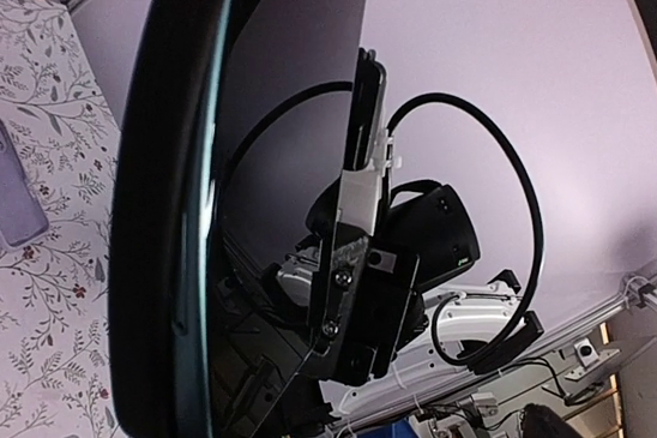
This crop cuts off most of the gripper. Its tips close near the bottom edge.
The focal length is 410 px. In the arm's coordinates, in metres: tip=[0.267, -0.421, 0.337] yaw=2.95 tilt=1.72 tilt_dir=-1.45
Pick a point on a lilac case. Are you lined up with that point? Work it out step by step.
Lilac case: pixel (24, 222)
Spot straight below the gripper: below the image
Offset right in the image: about -0.198 m
Offset up in the image: about 0.224 m
Image right, in the arm's axes = (cos(yaw), sin(yaw)) = (cos(2.95), sin(2.95)) = (-0.982, 0.190)
Image up, in the arm's axes = (-sin(yaw), cos(yaw)) = (-0.190, -0.982)
Move = offset right * image right + offset up * image up = -0.198 * (-0.982, 0.190) + 0.224 * (-0.190, -0.982) = (0.152, -0.258) m
Goal = tip + move = (0.267, -0.421) + (0.152, -0.258) = (0.419, -0.679) m
Distance to move = sqrt(0.152^2 + (-0.258)^2) = 0.299 m
Lined up (within 0.02 m)? 0.299 >= 0.02, so no
